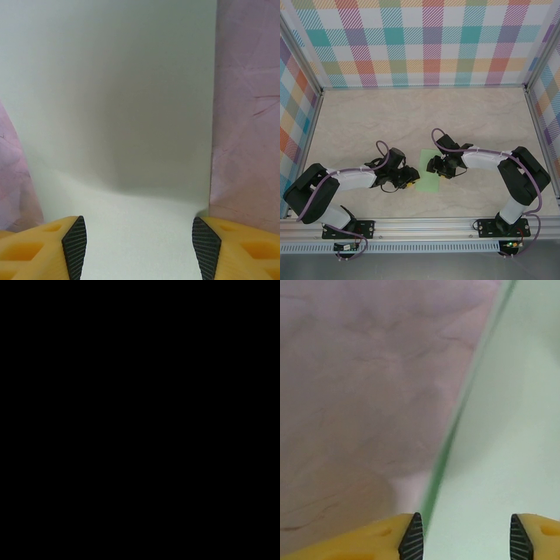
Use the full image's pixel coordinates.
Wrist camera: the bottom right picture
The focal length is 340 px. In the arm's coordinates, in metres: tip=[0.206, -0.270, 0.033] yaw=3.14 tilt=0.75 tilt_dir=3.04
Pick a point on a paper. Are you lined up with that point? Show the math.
Paper: pixel (537, 418)
Spot straight below the gripper: (427, 497)
Offset right in the picture ≈ 0.051 m
Offset up in the picture ≈ 0.007 m
Picture right, in the arm's axes = (cos(yaw), sin(yaw)) = (cos(3.14), sin(3.14)) = (-1.000, 0.002)
Picture up, in the arm's axes = (-sin(yaw), cos(yaw)) = (-0.002, -1.000)
Move = offset right * picture right + offset up * picture up = 0.051 * (-1.000, 0.002) + 0.007 * (-0.002, -1.000) = (-0.051, -0.007) m
New position = tip + move = (0.206, -0.270) + (-0.051, -0.007) = (0.155, -0.277) m
Length of the move = sqrt((-0.051)^2 + (-0.007)^2) = 0.051 m
Lined up (within 0.02 m)? 0.051 >= 0.02, so no
